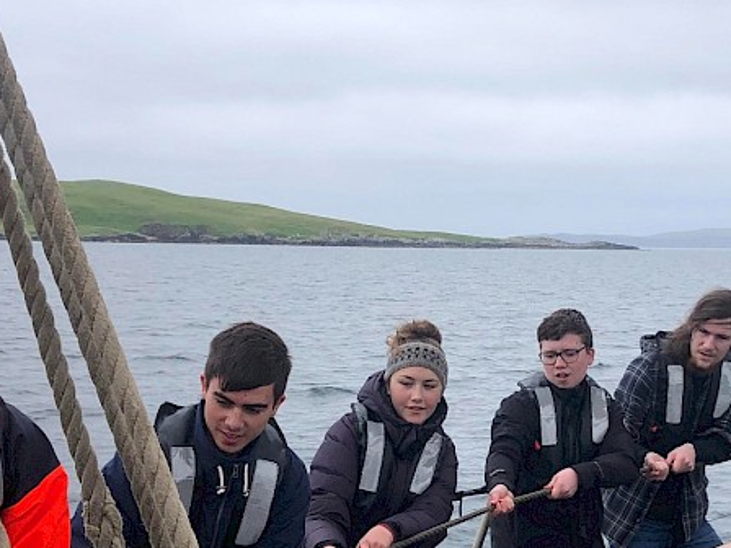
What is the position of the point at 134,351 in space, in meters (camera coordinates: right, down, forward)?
(-5.42, 1.86, 33.54)

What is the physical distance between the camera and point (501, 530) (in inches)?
212

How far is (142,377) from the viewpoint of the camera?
2972 cm

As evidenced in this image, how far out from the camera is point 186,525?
1.60 metres

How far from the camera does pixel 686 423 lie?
6.08m

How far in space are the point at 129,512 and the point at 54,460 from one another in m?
0.80

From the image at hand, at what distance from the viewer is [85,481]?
1677mm

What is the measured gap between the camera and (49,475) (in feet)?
10.7

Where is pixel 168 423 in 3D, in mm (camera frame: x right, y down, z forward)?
(-553, 425, 3998)

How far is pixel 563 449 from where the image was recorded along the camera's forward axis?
17.9 ft

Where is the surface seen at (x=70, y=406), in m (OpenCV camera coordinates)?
(-0.35, 0.16, 1.72)

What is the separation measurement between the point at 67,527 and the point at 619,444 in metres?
2.76

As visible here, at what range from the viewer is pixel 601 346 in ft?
144

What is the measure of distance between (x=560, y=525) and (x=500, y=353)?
30343 mm

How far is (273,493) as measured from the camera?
13.2 ft

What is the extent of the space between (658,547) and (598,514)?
72 centimetres

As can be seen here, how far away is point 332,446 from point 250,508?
0.92 metres
